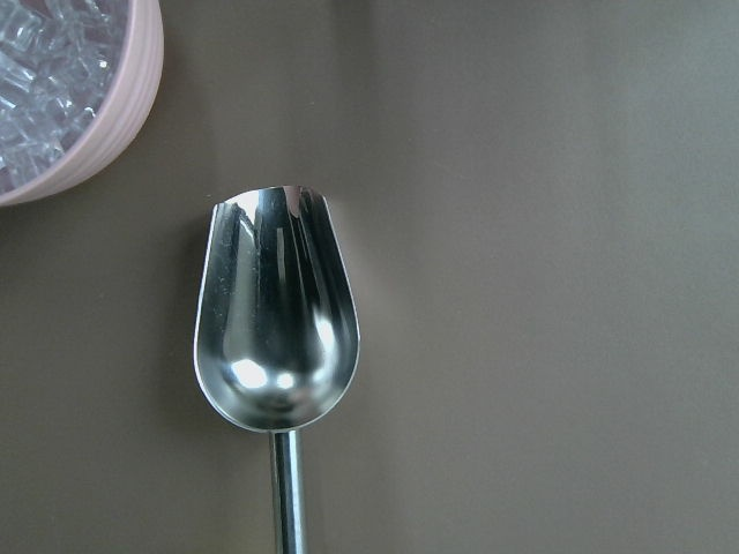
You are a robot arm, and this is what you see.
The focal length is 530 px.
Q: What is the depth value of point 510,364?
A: 0.332 meters
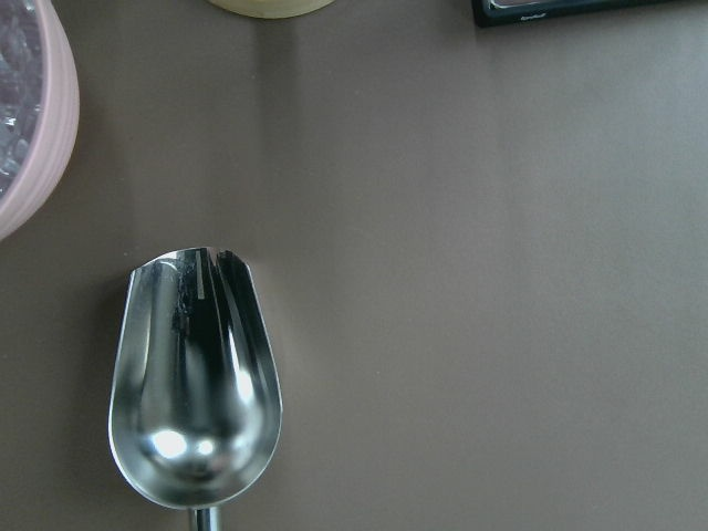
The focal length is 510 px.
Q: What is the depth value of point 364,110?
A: 0.327 meters
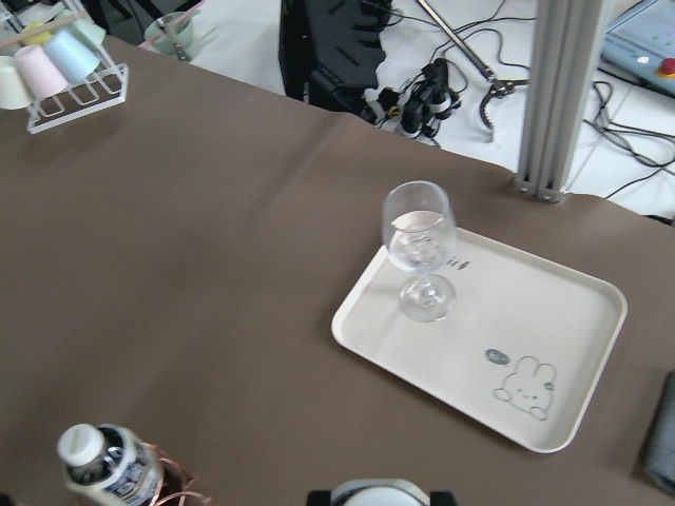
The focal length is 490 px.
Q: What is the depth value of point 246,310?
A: 0.693 meters
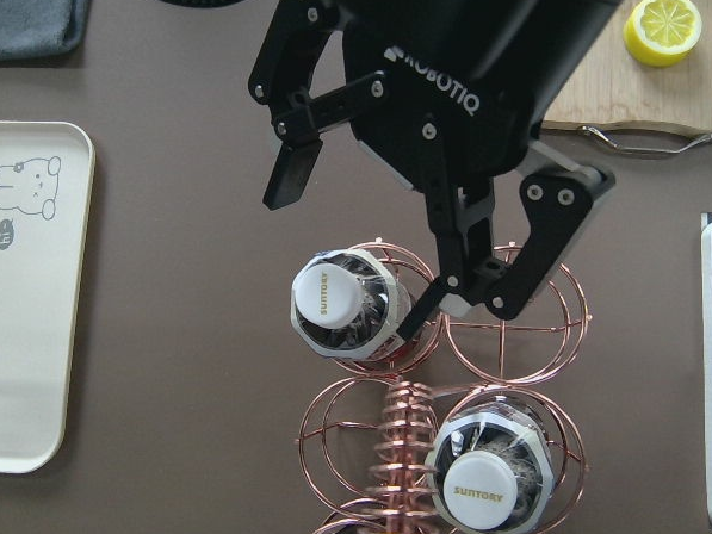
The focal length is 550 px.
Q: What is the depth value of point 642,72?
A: 0.493 meters
